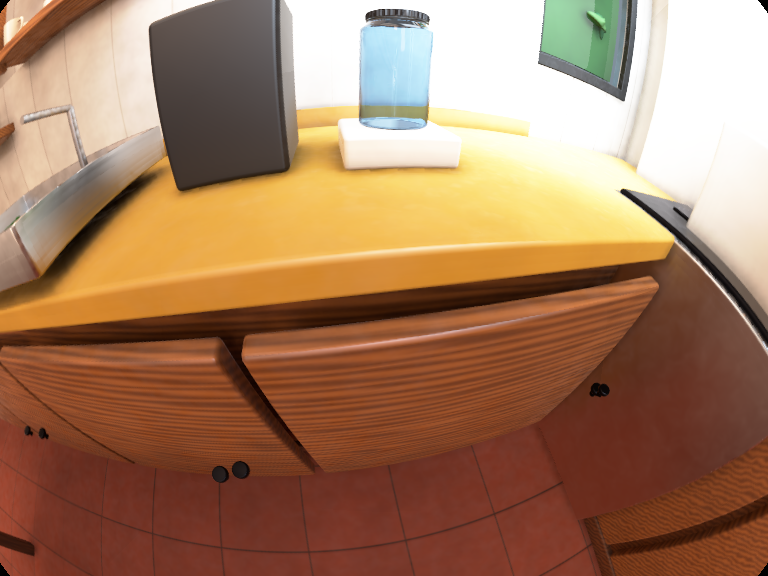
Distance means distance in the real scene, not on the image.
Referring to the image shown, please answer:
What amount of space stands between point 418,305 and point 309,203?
25.0 centimetres

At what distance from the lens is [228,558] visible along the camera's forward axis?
1.783ft

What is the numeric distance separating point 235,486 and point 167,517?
351mm

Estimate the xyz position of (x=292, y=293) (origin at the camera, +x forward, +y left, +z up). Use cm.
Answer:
(28.2, 9.4, -0.6)

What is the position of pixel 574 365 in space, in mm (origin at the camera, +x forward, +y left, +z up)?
(534, -436, -177)

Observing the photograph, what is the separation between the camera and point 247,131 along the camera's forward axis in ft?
1.195

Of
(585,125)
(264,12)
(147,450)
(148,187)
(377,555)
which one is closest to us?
(264,12)

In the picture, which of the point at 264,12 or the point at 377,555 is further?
the point at 377,555

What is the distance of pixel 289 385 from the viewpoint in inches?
13.30

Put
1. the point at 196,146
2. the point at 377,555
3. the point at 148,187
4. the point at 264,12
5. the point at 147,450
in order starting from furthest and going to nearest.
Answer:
the point at 377,555, the point at 147,450, the point at 148,187, the point at 196,146, the point at 264,12

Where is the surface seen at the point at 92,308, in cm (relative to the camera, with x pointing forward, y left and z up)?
(22.7, 37.4, -2.6)

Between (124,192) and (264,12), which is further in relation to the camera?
(124,192)

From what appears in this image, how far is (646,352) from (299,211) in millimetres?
787

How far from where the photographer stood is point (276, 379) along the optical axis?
12.74 inches

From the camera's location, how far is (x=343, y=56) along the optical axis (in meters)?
0.624

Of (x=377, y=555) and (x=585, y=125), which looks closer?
(x=377, y=555)

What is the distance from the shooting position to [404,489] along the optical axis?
2.656 ft

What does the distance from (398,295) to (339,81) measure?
67.4 cm

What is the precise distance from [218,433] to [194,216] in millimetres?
391

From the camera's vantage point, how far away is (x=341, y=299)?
1.444 feet

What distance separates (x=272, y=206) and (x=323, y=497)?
0.931m

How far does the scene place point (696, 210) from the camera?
36.5cm

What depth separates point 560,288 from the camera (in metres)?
0.545
